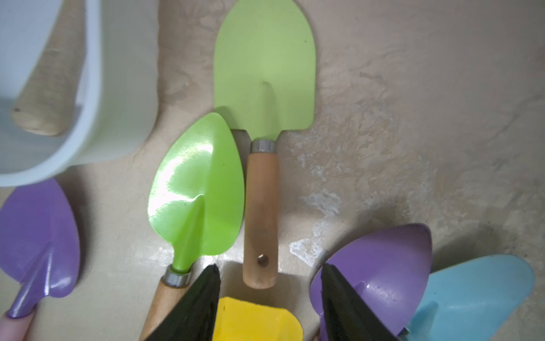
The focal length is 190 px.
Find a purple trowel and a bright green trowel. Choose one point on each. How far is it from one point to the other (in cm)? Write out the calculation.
Purple trowel: pixel (380, 266), depth ≈ 14.3 cm
Bright green trowel: pixel (197, 192), depth ≈ 15.3 cm
Gap across the image ≈ 14.9 cm
Depth gap = 15.3 - 14.3 = 1.0 cm
Total distance = √(gap across the image² + depth gap²) = √(14.9² + 1.0²) = 14.9 cm
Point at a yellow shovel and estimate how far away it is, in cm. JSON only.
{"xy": [253, 322], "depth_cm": 14.4}
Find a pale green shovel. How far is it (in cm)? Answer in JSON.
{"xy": [264, 74], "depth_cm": 14.6}
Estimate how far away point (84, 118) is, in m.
0.086
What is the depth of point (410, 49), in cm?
14.5
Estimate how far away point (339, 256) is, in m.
0.147
